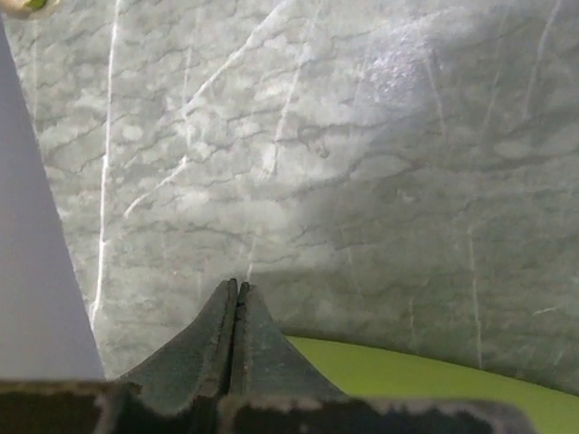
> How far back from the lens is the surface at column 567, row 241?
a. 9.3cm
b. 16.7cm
b. 16.7cm
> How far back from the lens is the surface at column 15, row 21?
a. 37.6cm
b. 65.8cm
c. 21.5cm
c. 21.5cm
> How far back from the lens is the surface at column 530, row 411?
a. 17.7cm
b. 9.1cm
a. 17.7cm
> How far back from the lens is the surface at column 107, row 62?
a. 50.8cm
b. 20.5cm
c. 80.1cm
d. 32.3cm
b. 20.5cm
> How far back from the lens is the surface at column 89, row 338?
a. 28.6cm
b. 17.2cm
a. 28.6cm
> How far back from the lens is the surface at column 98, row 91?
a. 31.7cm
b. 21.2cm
b. 21.2cm
